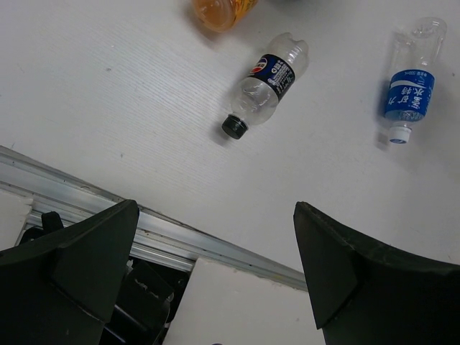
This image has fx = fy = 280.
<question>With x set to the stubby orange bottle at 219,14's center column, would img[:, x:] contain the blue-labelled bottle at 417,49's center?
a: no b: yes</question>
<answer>b: yes</answer>
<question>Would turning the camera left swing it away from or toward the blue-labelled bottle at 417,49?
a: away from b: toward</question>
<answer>a: away from</answer>
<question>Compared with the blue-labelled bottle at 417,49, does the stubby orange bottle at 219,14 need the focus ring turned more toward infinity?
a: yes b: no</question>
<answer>b: no</answer>
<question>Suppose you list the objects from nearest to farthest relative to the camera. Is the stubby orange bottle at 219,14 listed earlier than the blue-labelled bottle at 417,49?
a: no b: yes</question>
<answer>b: yes</answer>
